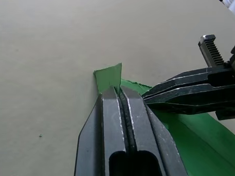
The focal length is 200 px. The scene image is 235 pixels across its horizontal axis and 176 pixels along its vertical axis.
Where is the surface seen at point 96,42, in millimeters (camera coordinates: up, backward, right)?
(43, -188, -21)

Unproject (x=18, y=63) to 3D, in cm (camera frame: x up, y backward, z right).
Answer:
(1.7, -13.4, -6.8)

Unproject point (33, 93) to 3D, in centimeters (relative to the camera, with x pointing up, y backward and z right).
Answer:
(-0.3, -12.8, -5.4)

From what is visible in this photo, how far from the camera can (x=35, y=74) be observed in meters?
0.136

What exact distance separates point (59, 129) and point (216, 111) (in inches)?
4.81

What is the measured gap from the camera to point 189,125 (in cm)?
16.9

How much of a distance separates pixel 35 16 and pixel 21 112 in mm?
94

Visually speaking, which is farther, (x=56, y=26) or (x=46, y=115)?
(x=56, y=26)

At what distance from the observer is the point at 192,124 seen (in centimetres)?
17.1

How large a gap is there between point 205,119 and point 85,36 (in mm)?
129

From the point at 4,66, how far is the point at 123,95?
3.57 inches

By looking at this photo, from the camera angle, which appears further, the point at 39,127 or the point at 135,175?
the point at 39,127

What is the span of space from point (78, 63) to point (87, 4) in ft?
0.301

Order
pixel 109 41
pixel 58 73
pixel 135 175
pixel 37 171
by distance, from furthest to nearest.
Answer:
pixel 109 41 → pixel 58 73 → pixel 37 171 → pixel 135 175

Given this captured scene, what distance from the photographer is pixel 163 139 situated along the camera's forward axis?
0.067 metres

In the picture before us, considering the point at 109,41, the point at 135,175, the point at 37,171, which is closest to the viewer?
the point at 135,175

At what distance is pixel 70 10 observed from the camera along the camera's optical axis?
0.651ft

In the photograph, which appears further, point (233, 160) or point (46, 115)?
point (233, 160)

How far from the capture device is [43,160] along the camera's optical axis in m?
0.109

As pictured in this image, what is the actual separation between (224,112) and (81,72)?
0.115m

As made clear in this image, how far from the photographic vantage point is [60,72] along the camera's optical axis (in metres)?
0.148

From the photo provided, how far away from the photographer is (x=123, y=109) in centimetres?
7.5

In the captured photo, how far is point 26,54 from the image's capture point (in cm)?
14.2
